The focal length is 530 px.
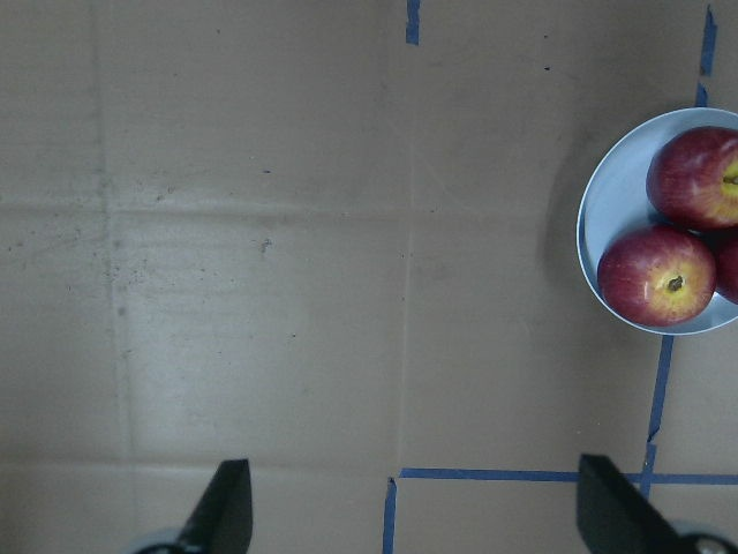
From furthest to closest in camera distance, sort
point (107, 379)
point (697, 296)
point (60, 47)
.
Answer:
1. point (107, 379)
2. point (60, 47)
3. point (697, 296)

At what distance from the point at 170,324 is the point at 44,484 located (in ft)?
0.664

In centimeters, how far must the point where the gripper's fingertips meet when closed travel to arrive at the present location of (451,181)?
31.9

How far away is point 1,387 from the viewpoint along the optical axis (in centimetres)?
47.6

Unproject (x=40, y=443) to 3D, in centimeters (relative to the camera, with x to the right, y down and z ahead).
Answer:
(-30.8, 15.6, 48.7)

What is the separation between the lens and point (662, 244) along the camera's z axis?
39.2cm

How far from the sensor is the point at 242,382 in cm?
47.6

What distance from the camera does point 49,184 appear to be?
441mm

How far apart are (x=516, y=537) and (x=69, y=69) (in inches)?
22.34

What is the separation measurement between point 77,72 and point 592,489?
1.524ft

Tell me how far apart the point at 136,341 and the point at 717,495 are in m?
0.556

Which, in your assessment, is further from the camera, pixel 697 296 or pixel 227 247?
pixel 227 247

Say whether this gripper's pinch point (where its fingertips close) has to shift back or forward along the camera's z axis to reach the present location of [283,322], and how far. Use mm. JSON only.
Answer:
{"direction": "forward", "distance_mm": 306}

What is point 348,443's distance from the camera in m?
0.488

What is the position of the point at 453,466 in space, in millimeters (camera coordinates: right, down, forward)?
(72, 179, 493)

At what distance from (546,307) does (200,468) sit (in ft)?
1.135

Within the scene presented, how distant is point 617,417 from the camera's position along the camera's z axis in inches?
19.08

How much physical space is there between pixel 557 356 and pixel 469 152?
0.195 metres

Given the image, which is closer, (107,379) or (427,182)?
(427,182)

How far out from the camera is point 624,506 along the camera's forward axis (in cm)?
11.9

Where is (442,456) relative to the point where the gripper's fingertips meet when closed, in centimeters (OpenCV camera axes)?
(5.0, 10.9, 33.1)

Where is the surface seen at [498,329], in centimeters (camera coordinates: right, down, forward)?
(10.7, 4.9, 46.8)

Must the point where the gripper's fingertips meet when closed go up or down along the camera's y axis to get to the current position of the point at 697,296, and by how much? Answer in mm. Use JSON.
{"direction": "up", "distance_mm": 43}

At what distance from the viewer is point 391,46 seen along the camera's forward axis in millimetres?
422

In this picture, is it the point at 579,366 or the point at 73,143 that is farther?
the point at 579,366

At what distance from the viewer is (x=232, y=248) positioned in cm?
45.2

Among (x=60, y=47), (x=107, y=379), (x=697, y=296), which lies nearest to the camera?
(x=697, y=296)
